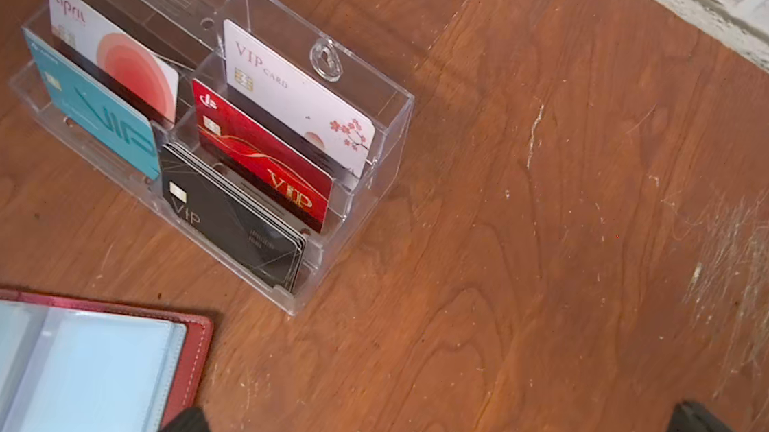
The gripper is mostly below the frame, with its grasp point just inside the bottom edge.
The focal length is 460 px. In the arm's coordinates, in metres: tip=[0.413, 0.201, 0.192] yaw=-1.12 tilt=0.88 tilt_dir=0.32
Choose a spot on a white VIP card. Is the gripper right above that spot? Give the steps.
White VIP card: pixel (298, 92)
Spot straight below the gripper: (382, 396)
Error right in the picture ≈ -0.050 m
Error up in the picture ≈ 0.126 m
Picture right, in the arm's axes = (cos(yaw), sin(yaw)) = (cos(-1.12), sin(-1.12)) = (0.436, -0.900)
Picture up, in the arm's axes = (-sin(yaw), cos(yaw)) = (0.900, 0.436)
Move = error right × picture right + error up × picture up = -0.050 × (0.436, -0.900) + 0.126 × (0.900, 0.436) = (0.092, 0.100) m
Target = tip + move = (0.413, 0.201) + (0.092, 0.100) = (0.505, 0.301) m
Distance to move = √(0.092² + 0.100²) = 0.136 m
Lined up (within 0.02 m)? 0.136 ≥ 0.02, so no
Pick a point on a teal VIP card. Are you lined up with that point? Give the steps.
Teal VIP card: pixel (107, 122)
Spot straight below the gripper: (382, 396)
Error right in the picture ≈ -0.160 m
Error up in the picture ≈ 0.134 m
Picture right, in the arm's axes = (cos(yaw), sin(yaw)) = (cos(-1.12), sin(-1.12)) = (0.436, -0.900)
Picture up, in the arm's axes = (-sin(yaw), cos(yaw)) = (0.900, 0.436)
Move = error right × picture right + error up × picture up = -0.160 × (0.436, -0.900) + 0.134 × (0.900, 0.436) = (0.051, 0.202) m
Target = tip + move = (0.413, 0.201) + (0.051, 0.202) = (0.464, 0.403) m
Distance to move = √(0.051² + 0.202²) = 0.208 m
Lined up (within 0.02 m)? 0.208 ≥ 0.02, so no
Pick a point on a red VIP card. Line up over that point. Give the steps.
Red VIP card: pixel (263, 163)
Spot straight below the gripper: (382, 396)
Error right in the picture ≈ -0.069 m
Error up in the picture ≈ 0.107 m
Picture right, in the arm's axes = (cos(yaw), sin(yaw)) = (cos(-1.12), sin(-1.12)) = (0.436, -0.900)
Picture up, in the arm's axes = (-sin(yaw), cos(yaw)) = (0.900, 0.436)
Move = error right × picture right + error up × picture up = -0.069 × (0.436, -0.900) + 0.107 × (0.900, 0.436) = (0.066, 0.109) m
Target = tip + move = (0.413, 0.201) + (0.066, 0.109) = (0.479, 0.310) m
Distance to move = √(0.066² + 0.109²) = 0.127 m
Lined up to begin with (within 0.02 m)? 0.127 ≥ 0.02, so no
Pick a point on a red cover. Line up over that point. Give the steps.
Red cover: pixel (199, 334)
Spot straight below the gripper: (382, 396)
Error right in the picture ≈ -0.100 m
Error up in the picture ≈ 0.030 m
Picture right, in the arm's axes = (cos(yaw), sin(yaw)) = (cos(-1.12), sin(-1.12)) = (0.436, -0.900)
Picture up, in the arm's axes = (-sin(yaw), cos(yaw)) = (0.900, 0.436)
Move = error right × picture right + error up × picture up = -0.100 × (0.436, -0.900) + 0.030 × (0.900, 0.436) = (-0.017, 0.103) m
Target = tip + move = (0.413, 0.201) + (-0.017, 0.103) = (0.396, 0.304) m
Distance to move = √((-0.017)² + 0.103²) = 0.104 m
Lined up to begin with (within 0.02 m)? 0.104 ≥ 0.02, so no
